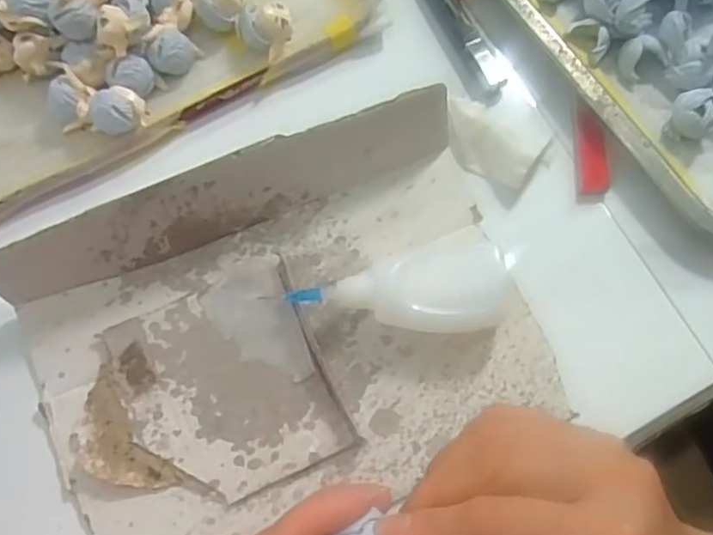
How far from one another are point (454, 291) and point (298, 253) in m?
0.086

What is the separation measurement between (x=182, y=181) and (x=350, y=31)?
136 mm

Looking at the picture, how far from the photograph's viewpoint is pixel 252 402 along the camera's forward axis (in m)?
0.319

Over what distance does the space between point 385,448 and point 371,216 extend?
0.390 feet

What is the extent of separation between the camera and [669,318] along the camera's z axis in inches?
13.28

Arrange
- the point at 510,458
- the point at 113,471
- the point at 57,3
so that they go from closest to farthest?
the point at 510,458, the point at 113,471, the point at 57,3

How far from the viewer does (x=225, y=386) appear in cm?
32.2

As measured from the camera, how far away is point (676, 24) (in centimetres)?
36.1

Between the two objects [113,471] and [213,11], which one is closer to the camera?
[113,471]

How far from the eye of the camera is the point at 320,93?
1.256ft

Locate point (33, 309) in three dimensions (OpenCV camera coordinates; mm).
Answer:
(-159, 21, 333)

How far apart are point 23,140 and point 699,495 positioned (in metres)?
0.493

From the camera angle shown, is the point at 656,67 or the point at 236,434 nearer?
the point at 236,434

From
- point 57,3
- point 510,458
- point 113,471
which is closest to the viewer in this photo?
point 510,458

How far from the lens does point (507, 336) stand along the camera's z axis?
0.329 metres

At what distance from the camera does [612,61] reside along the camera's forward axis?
368 millimetres

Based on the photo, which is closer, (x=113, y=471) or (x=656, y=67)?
(x=113, y=471)

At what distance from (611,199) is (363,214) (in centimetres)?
13.5

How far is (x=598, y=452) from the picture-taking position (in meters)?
0.212

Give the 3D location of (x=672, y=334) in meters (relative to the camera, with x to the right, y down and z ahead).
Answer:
(0.166, 0.035, 0.337)

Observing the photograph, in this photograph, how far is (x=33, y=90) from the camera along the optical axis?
0.376 meters

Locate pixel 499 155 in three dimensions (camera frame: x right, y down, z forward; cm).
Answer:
(7.6, -5.9, 34.6)

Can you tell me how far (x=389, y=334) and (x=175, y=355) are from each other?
0.106 meters
